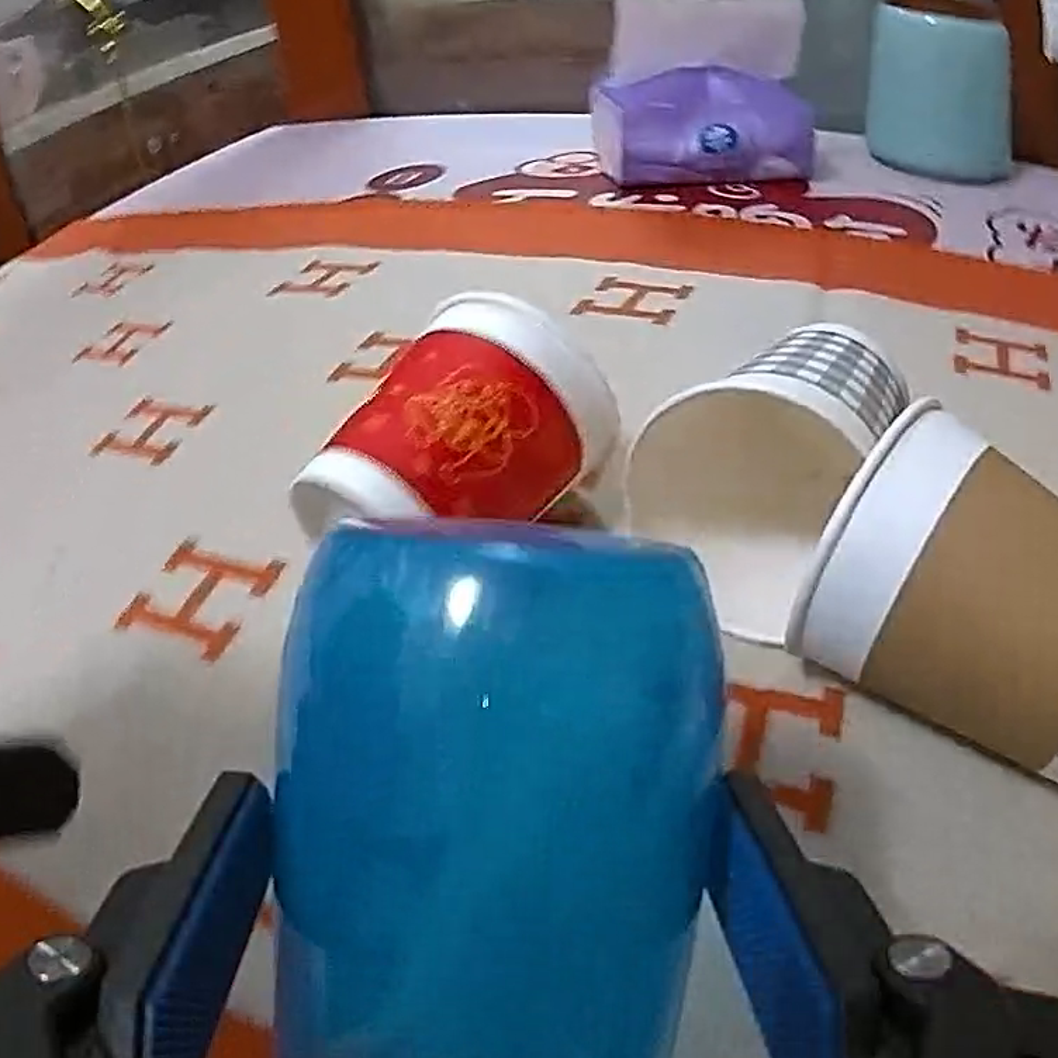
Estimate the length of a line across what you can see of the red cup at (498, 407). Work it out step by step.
Real span ~ 7.4 cm
Edges: (342, 420), (614, 398)
Span in the image = sqrt((614 - 342)**2 + (420 - 398)**2) = 273 px
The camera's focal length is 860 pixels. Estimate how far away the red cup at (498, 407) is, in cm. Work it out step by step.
Distance = focal length * real span / span in the image = 860 * 7.4 / 273 = 23.3 cm
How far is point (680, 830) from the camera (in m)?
0.104
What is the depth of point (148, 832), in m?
0.196
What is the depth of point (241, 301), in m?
0.429
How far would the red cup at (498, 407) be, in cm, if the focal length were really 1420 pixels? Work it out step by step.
Distance = focal length * real span / span in the image = 1420 * 7.4 / 273 = 38.5 cm
